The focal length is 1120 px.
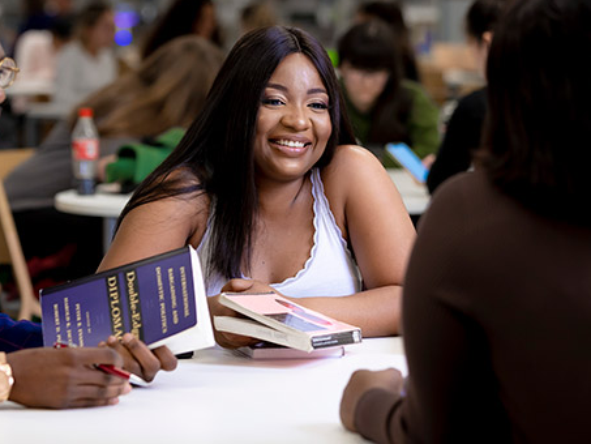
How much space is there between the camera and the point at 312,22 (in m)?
12.8

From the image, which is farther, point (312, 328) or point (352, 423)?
point (312, 328)

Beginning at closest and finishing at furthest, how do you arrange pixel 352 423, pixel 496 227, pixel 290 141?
pixel 496 227, pixel 352 423, pixel 290 141

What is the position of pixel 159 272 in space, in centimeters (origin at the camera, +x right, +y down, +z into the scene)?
(-20, 7, 163)

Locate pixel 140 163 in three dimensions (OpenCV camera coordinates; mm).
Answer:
(-523, -196, 3744)

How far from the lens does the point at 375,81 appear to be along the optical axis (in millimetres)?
5071

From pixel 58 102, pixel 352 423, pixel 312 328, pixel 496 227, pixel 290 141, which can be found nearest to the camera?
pixel 496 227

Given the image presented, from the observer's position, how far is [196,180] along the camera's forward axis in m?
2.20

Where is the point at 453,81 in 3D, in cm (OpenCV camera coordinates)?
(132, -117, 941)

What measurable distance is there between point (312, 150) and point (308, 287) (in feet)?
0.89

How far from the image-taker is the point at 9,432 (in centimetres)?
142

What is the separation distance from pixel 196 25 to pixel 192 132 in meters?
4.26

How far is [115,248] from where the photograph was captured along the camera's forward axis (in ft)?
6.99

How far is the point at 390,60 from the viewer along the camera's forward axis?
504cm

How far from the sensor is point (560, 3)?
3.90 ft

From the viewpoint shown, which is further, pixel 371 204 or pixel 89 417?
pixel 371 204

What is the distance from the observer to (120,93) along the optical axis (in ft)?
15.1

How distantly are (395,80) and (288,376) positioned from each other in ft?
11.4

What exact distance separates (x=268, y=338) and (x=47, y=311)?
1.18ft

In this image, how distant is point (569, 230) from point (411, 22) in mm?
12417

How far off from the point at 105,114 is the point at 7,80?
3033 mm

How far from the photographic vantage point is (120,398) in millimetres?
1605

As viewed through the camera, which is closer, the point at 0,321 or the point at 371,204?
the point at 0,321
